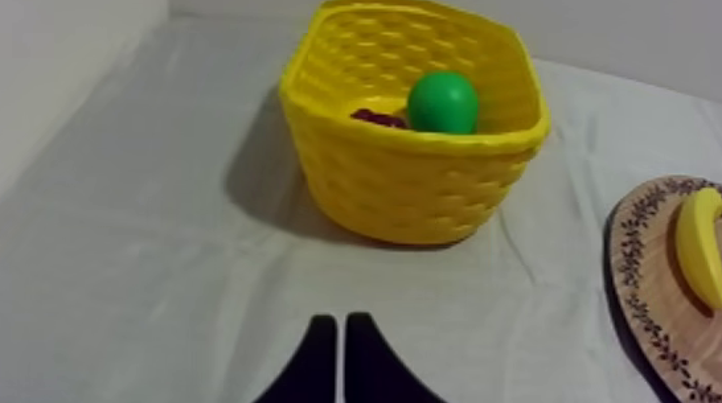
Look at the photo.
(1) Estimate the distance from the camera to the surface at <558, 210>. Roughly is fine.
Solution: About 17 in from the camera.
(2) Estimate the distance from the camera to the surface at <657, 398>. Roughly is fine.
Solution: About 11 in from the camera.
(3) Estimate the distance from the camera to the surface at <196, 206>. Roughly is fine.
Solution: About 16 in from the camera.
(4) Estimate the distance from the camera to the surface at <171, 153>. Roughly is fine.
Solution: About 18 in from the camera.
